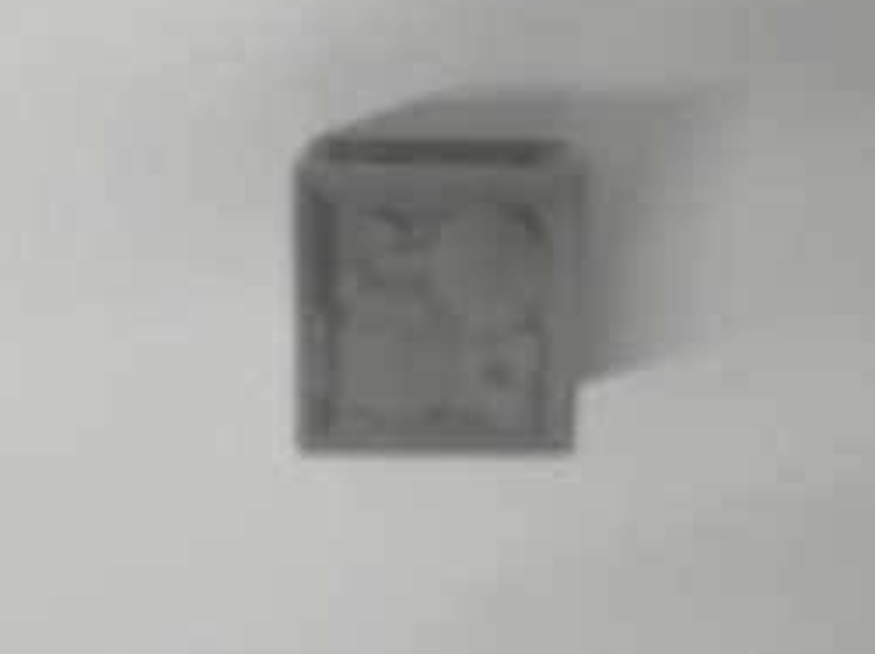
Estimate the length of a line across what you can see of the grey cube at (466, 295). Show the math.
True size: about 5.1 cm
Edge pixels: (299, 295), (575, 295)
Size in pixels = 575 - 299 = 276 px
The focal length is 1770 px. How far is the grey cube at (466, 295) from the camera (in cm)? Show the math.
Depth = focal length * true size / size in pixels = 1770 * 5.1 / 276 = 32.7 cm
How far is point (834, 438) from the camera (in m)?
0.390
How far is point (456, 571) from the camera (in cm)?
40.1
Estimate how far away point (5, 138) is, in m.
0.374
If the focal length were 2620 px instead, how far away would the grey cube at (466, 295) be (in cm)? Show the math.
Depth = focal length * true size / size in pixels = 2620 * 5.1 / 276 = 48.4 cm
